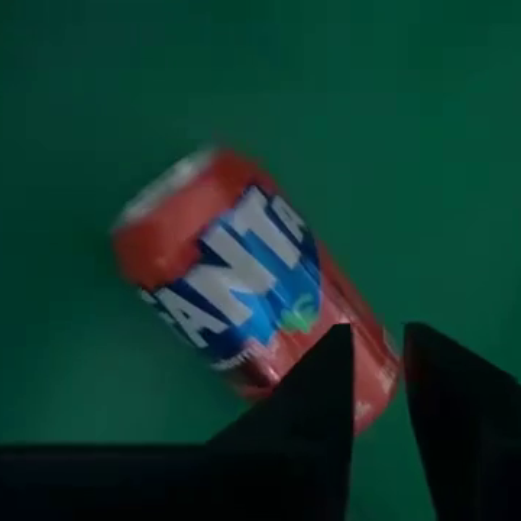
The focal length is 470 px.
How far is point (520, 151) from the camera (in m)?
0.295
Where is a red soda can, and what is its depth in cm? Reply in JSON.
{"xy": [226, 261], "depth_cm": 14.8}
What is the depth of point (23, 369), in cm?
18.1
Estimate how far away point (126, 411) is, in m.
0.201
